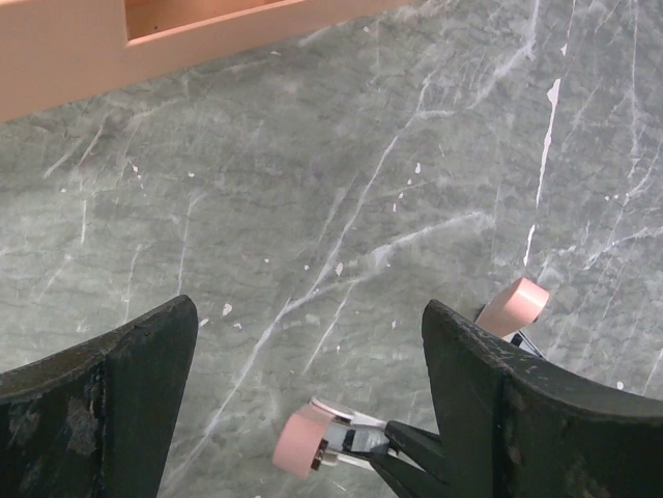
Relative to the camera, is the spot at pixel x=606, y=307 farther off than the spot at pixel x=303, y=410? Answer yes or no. yes
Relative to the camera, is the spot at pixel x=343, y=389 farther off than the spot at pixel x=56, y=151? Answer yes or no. yes
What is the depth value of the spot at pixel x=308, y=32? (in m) roughly 0.257 m
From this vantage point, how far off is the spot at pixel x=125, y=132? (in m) roughly 0.218 m
